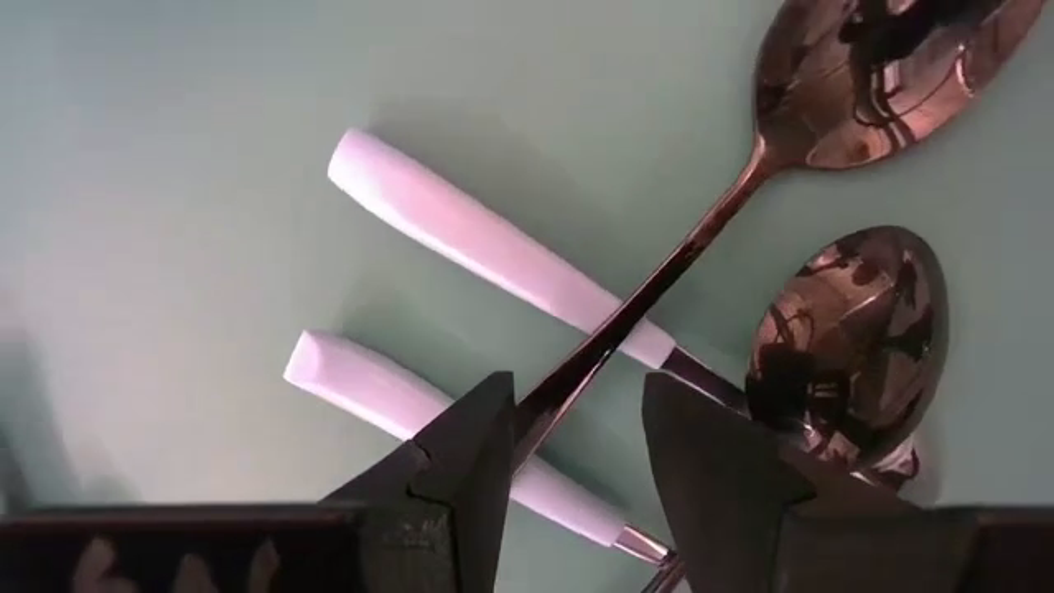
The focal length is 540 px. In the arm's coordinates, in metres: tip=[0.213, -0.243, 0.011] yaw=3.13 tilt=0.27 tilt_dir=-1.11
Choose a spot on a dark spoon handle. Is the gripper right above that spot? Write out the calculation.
Dark spoon handle: pixel (550, 397)
Going straight down, the gripper lands at: (582, 384)
Error right in the image ≈ -0.007 m
Error up in the image ≈ -0.003 m
Image right, in the arm's axes = (cos(yaw), sin(yaw)) = (cos(3.13), sin(3.13)) = (-1.000, 0.012)
Image up, in the arm's axes = (-sin(yaw), cos(yaw)) = (-0.012, -1.000)
Move = error right × image right + error up × image up = -0.007 × (-1.000, 0.012) + (-0.003) × (-0.012, -1.000) = (0.007, 0.003) m
Target = tip + move = (0.213, -0.243) + (0.007, 0.003) = (0.220, -0.240) m
Distance to move = √(0.007² + 0.003²) = 0.008 m
Lined up (within 0.02 m)? 0.008 < 0.02, so yes
